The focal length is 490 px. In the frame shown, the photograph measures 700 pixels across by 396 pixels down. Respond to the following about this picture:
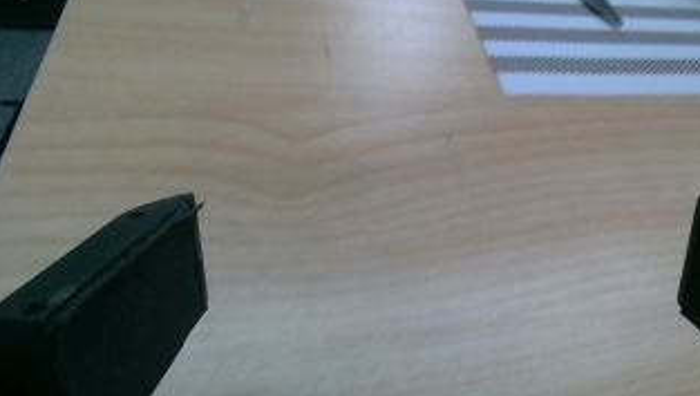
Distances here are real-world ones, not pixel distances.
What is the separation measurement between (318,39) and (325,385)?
0.15 metres

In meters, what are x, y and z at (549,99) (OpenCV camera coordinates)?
(0.088, -0.044, 0.206)

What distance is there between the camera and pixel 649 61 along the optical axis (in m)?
0.23

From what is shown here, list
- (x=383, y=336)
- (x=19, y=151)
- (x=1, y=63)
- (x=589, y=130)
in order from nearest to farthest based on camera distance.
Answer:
(x=383, y=336) < (x=19, y=151) < (x=589, y=130) < (x=1, y=63)

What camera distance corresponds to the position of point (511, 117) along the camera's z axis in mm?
199

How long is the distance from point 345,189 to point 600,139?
0.11 meters

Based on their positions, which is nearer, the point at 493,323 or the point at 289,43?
the point at 493,323

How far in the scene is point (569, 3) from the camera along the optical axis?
248mm

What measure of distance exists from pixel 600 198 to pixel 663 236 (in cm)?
2.5

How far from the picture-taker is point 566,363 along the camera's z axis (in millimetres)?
141

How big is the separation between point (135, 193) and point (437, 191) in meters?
0.10

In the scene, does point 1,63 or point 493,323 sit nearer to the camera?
point 493,323

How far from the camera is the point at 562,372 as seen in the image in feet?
0.46

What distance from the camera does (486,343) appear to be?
14.4 cm

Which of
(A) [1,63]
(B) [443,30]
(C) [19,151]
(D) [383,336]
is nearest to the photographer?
(D) [383,336]

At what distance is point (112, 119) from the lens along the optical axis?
0.599ft

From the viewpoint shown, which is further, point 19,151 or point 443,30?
point 443,30

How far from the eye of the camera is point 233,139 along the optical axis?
0.18 metres

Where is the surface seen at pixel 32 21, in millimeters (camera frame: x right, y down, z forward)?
(-734, -412, 1179)

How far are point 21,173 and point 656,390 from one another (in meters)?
0.21

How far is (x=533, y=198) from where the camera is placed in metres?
0.18

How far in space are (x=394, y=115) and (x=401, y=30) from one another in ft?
0.18

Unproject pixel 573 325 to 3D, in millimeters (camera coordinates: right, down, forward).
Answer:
(71, 40, 148)
